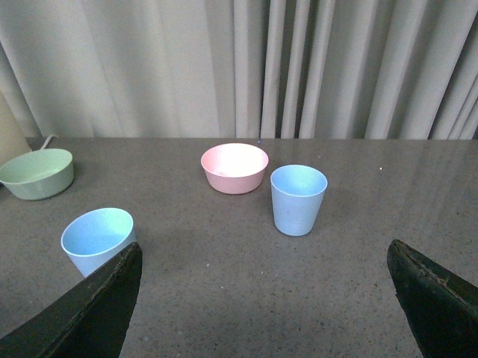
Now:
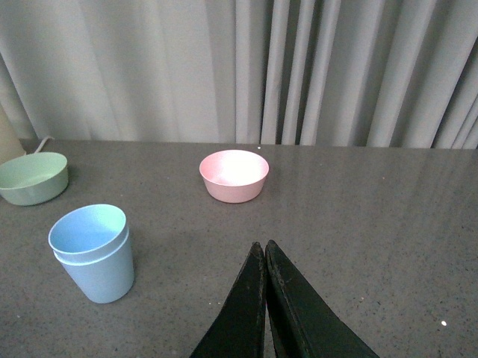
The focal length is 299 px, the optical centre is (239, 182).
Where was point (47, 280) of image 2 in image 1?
[57, 268]
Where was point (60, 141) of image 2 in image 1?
[65, 138]
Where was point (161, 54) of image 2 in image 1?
[162, 51]
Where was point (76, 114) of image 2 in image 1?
[79, 112]
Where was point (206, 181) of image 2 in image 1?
[208, 174]
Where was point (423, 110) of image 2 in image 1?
[420, 102]
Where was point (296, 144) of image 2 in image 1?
[295, 137]
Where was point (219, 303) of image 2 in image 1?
[222, 287]
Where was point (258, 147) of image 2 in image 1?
[258, 141]
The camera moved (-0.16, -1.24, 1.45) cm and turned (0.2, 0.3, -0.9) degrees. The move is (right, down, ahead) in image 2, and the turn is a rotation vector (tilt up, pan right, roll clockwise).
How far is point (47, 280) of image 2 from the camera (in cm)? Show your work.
In image 1: (57, 268)
Lens distortion: small
Corrected for the turn = (57, 268) rotated by (-0.2, -0.3, 0.9) degrees = (53, 267)
Disparity in y = 267 - 280 = -13 px
Pixels from centre = 267 - 182 = 85 px
Depth = (focal length · move down - pixels from centre · move ahead) / disparity = (299 · (-1.24) - 85 · 1.45) / (-13) = (-370.76 - 123.25) / (-13) = -494.01 / (-13) = 38.0 cm
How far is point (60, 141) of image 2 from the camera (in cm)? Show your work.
In image 1: (65, 138)
Lens distortion: small
Corrected for the turn = (65, 138) rotated by (-0.2, -0.3, 0.9) degrees = (64, 136)
Disparity in y = 136 - 141 = -5 px, too small to triangulate
Depth by eye ≈ 74.1 cm
